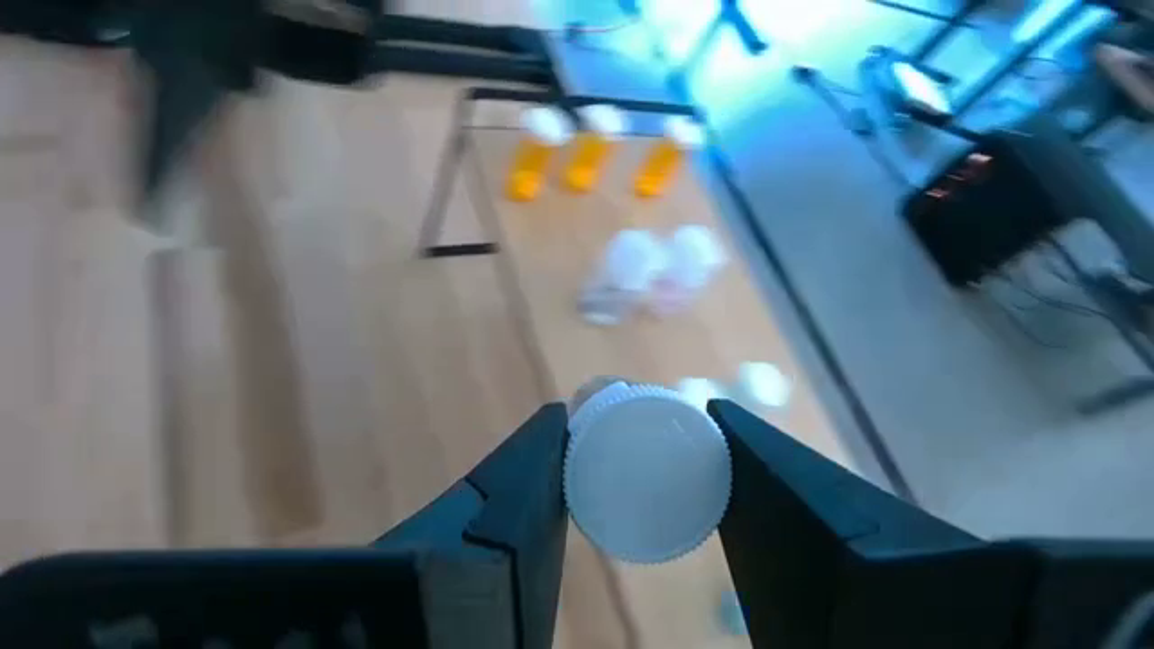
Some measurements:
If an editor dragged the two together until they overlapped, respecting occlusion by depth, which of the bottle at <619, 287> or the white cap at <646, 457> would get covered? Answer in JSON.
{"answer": "the bottle"}
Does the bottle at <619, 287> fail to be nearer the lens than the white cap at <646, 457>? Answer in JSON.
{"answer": "yes"}
